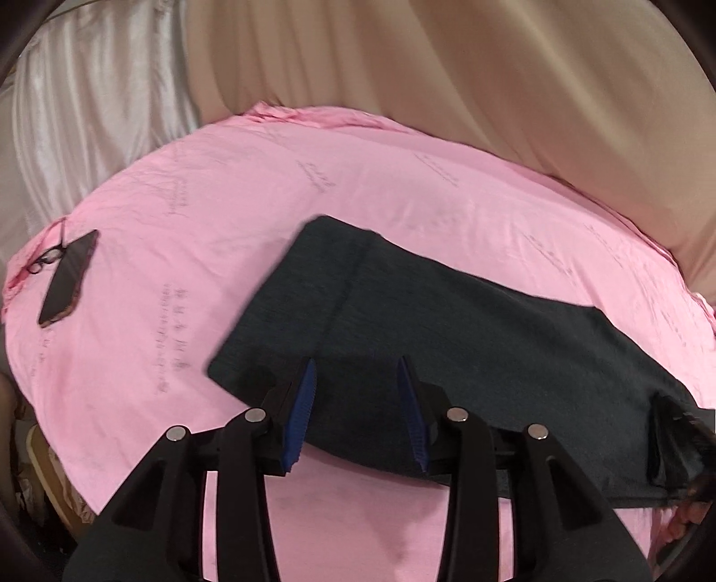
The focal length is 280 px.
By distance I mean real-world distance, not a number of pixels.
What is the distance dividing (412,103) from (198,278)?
1.505 ft

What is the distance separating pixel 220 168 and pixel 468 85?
0.43 metres

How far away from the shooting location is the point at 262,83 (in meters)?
0.46

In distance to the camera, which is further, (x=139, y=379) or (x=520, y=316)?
(x=520, y=316)

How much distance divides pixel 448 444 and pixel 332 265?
14.1 centimetres

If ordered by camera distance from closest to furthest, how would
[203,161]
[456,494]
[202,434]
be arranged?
1. [456,494]
2. [202,434]
3. [203,161]

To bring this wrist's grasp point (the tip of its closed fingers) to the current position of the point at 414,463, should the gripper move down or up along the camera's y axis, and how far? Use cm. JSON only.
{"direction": "down", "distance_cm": 5.7}

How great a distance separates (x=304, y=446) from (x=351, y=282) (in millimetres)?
110

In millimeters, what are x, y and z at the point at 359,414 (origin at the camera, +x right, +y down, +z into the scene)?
(2, 66, 142)

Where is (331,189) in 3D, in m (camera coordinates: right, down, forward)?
(-0.031, -0.134, 0.337)

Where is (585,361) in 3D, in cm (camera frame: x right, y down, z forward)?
(22.5, 6.7, 19.5)

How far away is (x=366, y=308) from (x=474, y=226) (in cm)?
21.2

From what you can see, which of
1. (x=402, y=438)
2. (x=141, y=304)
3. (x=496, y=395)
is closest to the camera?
(x=402, y=438)

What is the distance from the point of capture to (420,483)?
13.5 centimetres

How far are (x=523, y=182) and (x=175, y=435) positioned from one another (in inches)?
21.96

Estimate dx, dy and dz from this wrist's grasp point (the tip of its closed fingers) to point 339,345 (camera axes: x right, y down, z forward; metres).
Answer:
(-0.009, -0.003, 0.034)

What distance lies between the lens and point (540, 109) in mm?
292

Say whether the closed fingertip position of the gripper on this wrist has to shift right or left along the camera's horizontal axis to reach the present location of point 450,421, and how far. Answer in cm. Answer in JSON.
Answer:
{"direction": "right", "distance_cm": 2.9}

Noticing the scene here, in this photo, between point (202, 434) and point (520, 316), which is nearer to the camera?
point (202, 434)

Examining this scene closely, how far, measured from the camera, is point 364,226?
11.37 inches

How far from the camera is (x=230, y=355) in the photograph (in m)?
0.14

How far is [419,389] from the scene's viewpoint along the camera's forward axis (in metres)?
0.09

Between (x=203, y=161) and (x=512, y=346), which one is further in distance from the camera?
(x=203, y=161)

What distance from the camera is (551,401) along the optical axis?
0.552ft

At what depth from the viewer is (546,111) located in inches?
11.34

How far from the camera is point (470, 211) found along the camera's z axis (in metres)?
0.34

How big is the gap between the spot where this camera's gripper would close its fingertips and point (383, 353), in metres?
0.04
